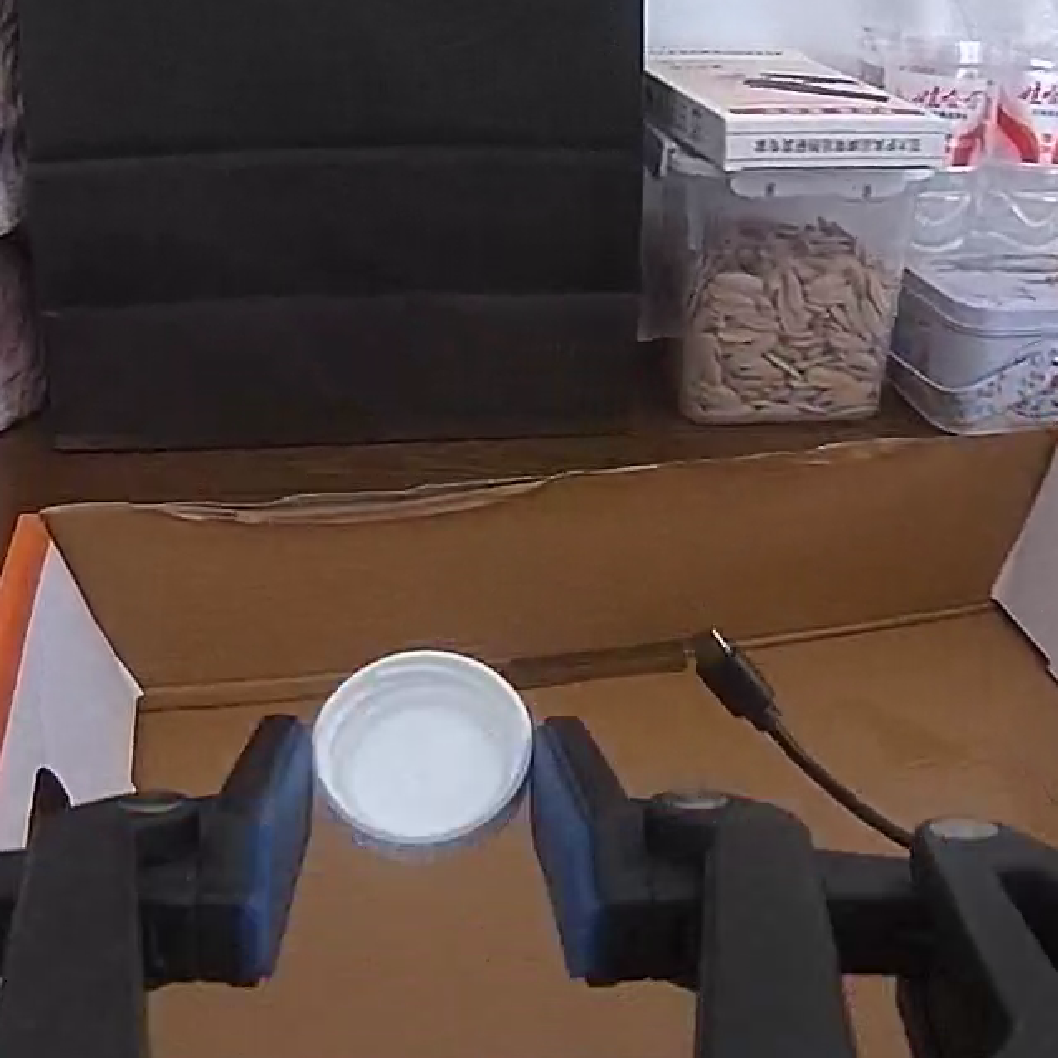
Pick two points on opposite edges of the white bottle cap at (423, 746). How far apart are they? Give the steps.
Physical size ≈ 2.4 cm
Edge pixels: (423, 649), (423, 854)
Size in the image = 854 - 649 = 205 px
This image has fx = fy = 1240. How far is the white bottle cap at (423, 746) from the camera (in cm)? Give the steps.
Depth = focal length × physical size / size in the image = 1240 × 2.4 / 205 = 14.5 cm
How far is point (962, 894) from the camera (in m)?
0.082
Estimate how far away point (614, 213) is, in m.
0.498
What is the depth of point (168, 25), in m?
0.465
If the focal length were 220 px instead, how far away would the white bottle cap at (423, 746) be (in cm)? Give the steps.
Depth = focal length × physical size / size in the image = 220 × 2.4 / 205 = 2.6 cm
